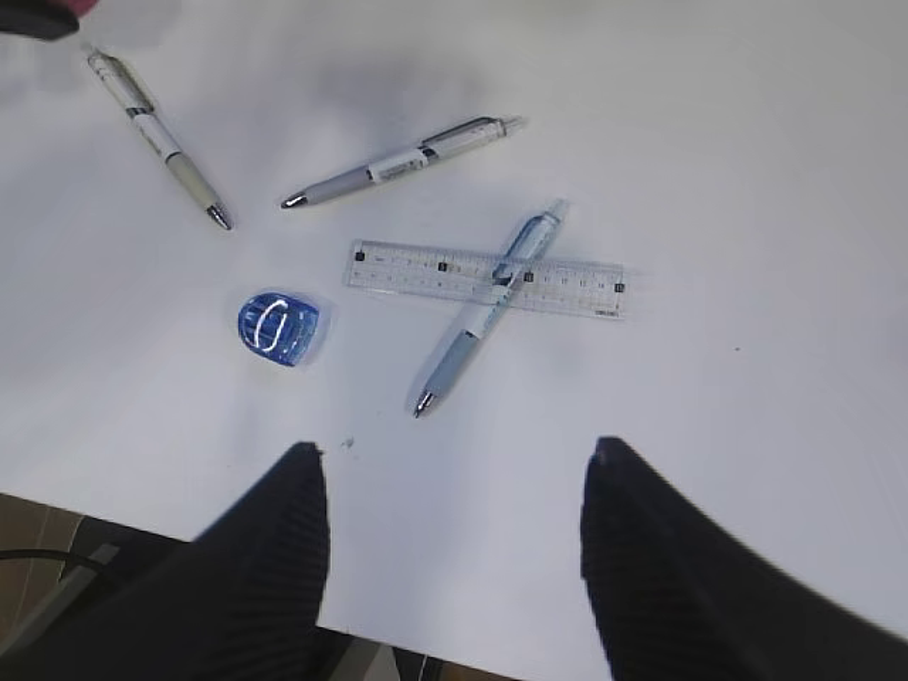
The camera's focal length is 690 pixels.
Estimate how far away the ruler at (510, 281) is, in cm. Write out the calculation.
Physical size ≈ 15.9 cm
Edge pixels: (348, 264), (625, 293)
Size in the image = √((625 - 348)² + (293 - 264)²) = 279 px
Distance = focal length · physical size / size in the image = 690 · 15.9 / 279 = 39.3 cm
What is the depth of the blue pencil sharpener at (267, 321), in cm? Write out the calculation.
Physical size ≈ 4.3 cm
Edge pixels: (240, 310), (313, 341)
Size in the image = √((313 - 240)² + (341 - 310)²) = 79 px
Distance = focal length · physical size / size in the image = 690 · 4.3 / 79 = 37.6 cm
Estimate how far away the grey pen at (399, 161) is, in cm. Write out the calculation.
Physical size ≈ 14.9 cm
Edge pixels: (281, 206), (519, 117)
Size in the image = √((519 - 281)² + (206 - 117)²) = 254 px
Distance = focal length · physical size / size in the image = 690 · 14.9 / 254 = 40.5 cm
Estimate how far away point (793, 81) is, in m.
0.409
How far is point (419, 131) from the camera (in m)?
0.415
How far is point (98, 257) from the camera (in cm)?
41.4
